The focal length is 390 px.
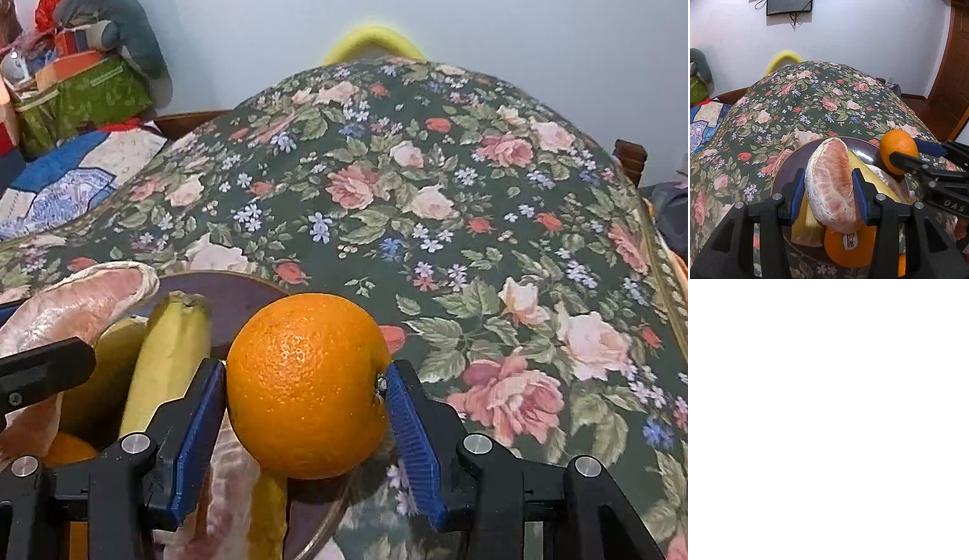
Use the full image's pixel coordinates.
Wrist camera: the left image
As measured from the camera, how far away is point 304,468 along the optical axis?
0.108 metres

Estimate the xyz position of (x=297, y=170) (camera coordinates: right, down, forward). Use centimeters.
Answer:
(-4.2, -10.1, 35.0)

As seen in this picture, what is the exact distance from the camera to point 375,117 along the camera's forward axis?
15.61 inches

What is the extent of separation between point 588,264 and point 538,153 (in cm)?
15.5

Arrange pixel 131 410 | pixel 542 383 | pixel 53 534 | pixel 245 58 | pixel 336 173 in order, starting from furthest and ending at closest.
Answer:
pixel 245 58 → pixel 336 173 → pixel 542 383 → pixel 131 410 → pixel 53 534

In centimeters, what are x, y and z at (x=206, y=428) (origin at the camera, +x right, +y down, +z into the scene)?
(-3.4, 3.8, 8.9)

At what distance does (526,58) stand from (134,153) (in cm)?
119.6

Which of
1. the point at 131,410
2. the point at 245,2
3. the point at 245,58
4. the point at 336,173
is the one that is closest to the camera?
the point at 131,410

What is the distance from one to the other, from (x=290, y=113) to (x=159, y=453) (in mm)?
446

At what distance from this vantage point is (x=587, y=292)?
0.233 meters

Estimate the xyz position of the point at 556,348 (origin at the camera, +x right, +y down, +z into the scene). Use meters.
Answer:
(0.126, 0.040, 0.202)

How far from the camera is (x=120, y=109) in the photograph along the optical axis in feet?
4.212

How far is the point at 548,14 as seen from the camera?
88.0 cm

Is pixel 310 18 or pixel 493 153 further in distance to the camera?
pixel 310 18

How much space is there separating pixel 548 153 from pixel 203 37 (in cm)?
142.0

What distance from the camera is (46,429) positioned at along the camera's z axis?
0.107 m

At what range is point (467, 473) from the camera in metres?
0.071

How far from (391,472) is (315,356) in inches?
3.19

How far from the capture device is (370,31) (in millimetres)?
1094

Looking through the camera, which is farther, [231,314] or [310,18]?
[310,18]

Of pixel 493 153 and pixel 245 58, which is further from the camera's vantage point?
pixel 245 58

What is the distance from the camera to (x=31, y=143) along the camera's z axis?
1.188 metres

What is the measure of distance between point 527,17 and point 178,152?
3.693 ft
